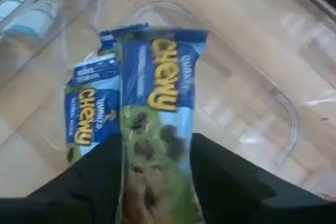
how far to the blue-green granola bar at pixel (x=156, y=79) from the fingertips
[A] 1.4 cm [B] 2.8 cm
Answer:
B
